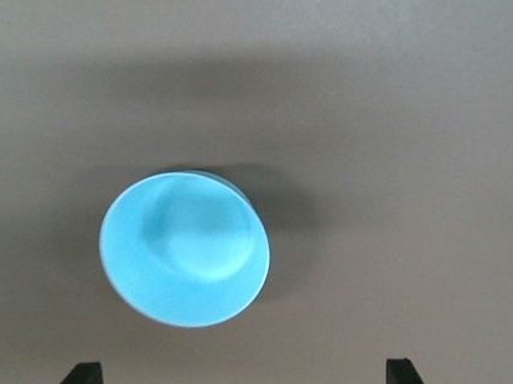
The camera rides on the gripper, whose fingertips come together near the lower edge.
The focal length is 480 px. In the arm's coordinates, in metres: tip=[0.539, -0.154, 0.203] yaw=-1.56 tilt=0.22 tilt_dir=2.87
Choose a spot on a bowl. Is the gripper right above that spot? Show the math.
Bowl: pixel (185, 248)
Where the gripper would land: (276, 183)
Error right in the image ≈ -0.074 m
Error up in the image ≈ -0.053 m
Image right, in the arm's axes = (cos(yaw), sin(yaw)) = (cos(-1.56), sin(-1.56)) = (0.011, -1.000)
Image up, in the arm's axes = (-sin(yaw), cos(yaw)) = (1.000, 0.011)
Move = error right · image right + error up · image up = -0.074 · (0.011, -1.000) + (-0.053) · (1.000, 0.011) = (-0.054, 0.073) m
Goal = tip + move = (0.539, -0.154) + (-0.054, 0.073) = (0.485, -0.081) m
Distance to move = √((-0.054)² + 0.073²) = 0.091 m
Lined up (within 0.02 m)? 0.091 ≥ 0.02, so no
